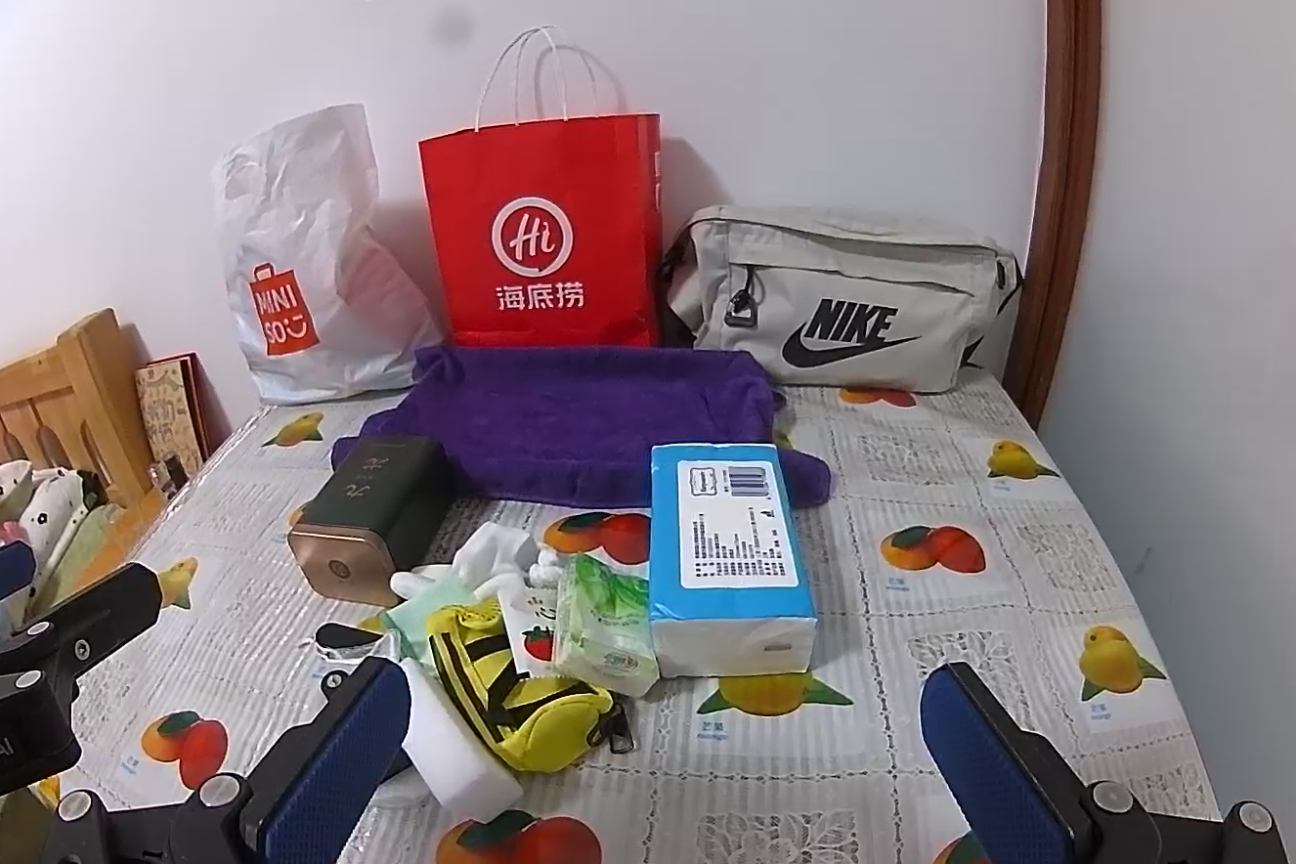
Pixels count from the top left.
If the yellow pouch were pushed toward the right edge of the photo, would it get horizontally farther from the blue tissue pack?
no
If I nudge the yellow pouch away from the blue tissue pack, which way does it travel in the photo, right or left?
left
